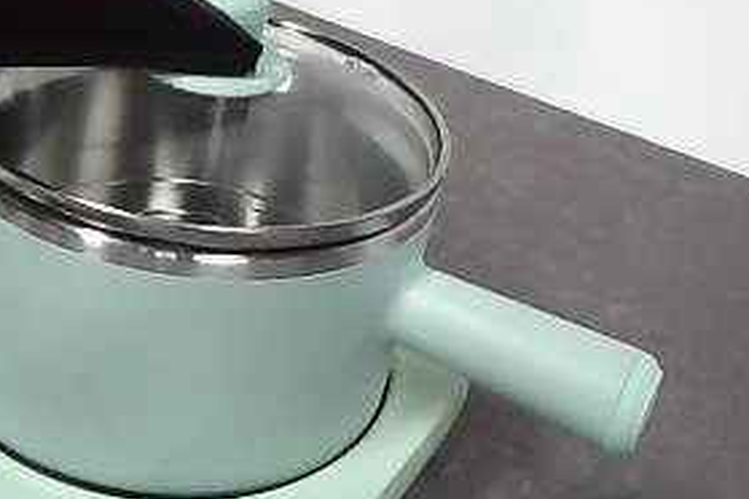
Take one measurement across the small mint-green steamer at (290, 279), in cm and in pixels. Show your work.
Physical span: about 13.0 cm
Edges: (265, 53), (312, 472)
Apparent span = sqrt((312 - 265)^2 + (472 - 53)^2) = 422 px
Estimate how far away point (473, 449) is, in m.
0.487
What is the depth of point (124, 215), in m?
0.311
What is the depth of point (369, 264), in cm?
34.2
